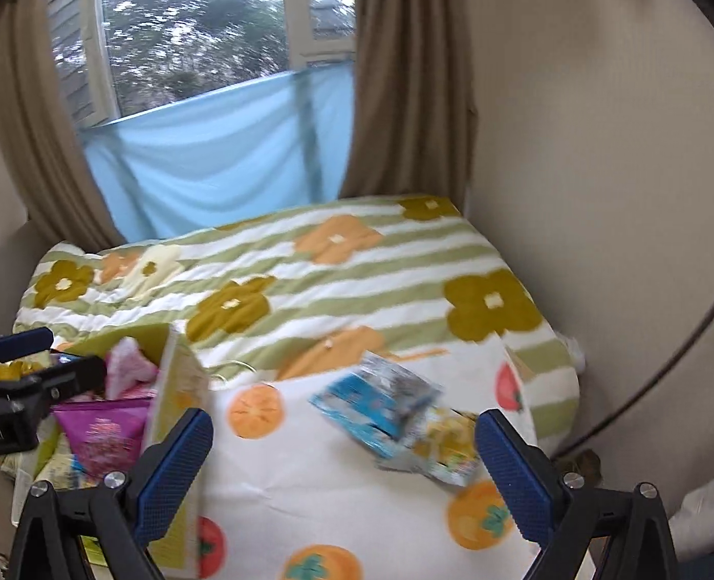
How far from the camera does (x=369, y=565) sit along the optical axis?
22.8cm

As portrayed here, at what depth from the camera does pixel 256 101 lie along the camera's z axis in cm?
113.6

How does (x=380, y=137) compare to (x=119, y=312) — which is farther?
(x=380, y=137)

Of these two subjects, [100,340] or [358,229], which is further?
[358,229]

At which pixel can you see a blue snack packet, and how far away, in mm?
[374, 408], 322 mm

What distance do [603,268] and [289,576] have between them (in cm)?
88.2

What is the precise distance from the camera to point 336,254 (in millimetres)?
966

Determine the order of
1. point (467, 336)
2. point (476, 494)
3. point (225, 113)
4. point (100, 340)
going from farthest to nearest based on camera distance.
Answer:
point (225, 113) → point (467, 336) → point (100, 340) → point (476, 494)

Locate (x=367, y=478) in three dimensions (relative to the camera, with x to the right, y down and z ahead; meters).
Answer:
(0.014, 0.211, 0.309)

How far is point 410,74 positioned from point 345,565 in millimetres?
1390

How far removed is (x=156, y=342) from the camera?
0.35 metres

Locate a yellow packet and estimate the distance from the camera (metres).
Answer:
(450,452), 0.274 metres

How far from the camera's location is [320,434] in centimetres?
35.5

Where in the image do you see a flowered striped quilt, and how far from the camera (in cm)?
(289, 292), 84.7 cm

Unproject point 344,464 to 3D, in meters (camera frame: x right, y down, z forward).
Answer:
(-0.013, 0.201, 0.323)

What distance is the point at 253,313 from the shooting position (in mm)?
785

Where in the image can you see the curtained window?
(198,40)

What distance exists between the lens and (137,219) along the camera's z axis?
4.252 ft

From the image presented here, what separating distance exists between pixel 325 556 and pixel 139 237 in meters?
1.67

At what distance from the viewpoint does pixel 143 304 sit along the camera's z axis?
871 mm

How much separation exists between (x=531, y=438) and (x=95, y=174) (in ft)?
5.86

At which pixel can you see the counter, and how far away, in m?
(320,491), 0.298 m

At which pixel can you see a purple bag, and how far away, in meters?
(100,429), 0.215 meters
